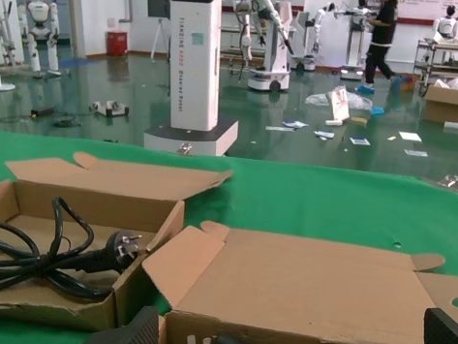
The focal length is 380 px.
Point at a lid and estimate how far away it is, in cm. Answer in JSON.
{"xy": [128, 185], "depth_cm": 56.3}
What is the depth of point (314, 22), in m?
6.546
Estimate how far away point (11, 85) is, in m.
4.850
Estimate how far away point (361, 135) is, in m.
3.849
